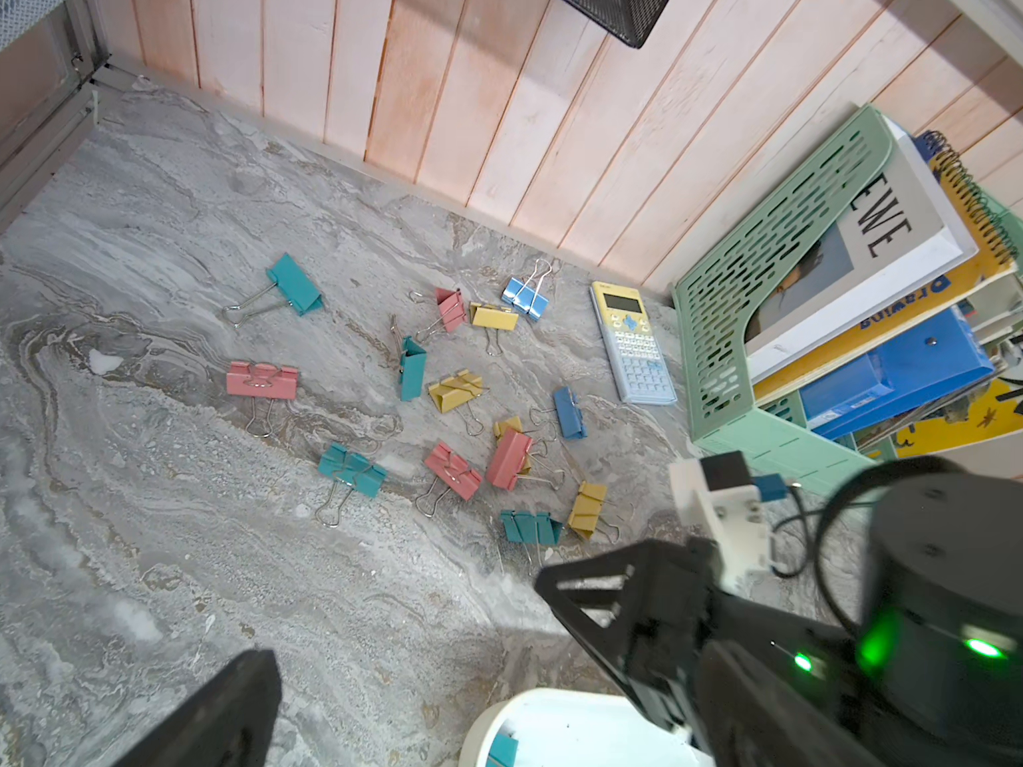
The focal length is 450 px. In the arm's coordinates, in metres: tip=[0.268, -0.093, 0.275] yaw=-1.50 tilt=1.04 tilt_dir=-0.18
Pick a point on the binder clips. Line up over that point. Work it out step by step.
Binder clips: pixel (453, 471)
Going straight down, the gripper lands at: (339, 676)
Offset right in the image ≈ 0.075 m
Offset up in the image ≈ 0.151 m
Image right, in the arm's axes = (cos(yaw), sin(yaw)) = (cos(-1.50), sin(-1.50)) = (0.071, -0.997)
Image up, in the arm's axes = (-sin(yaw), cos(yaw)) = (0.997, 0.071)
Move = offset right · image right + offset up · image up = 0.075 · (0.071, -0.997) + 0.151 · (0.997, 0.071) = (0.156, -0.064) m
Target = tip + move = (0.268, -0.093) + (0.156, -0.064) = (0.424, -0.157) m
Distance to move = √(0.156² + (-0.064)²) = 0.169 m
Lined up to begin with (within 0.02 m)? 0.169 ≥ 0.02, so no
